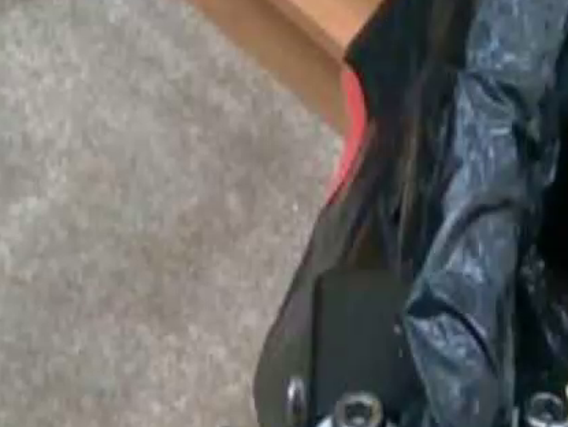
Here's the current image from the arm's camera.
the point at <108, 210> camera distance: 47.1 cm
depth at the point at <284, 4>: 55.4 cm
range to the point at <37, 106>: 49.7 cm
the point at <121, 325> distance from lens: 42.9 cm
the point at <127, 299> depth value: 44.0 cm
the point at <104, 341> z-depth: 41.9 cm
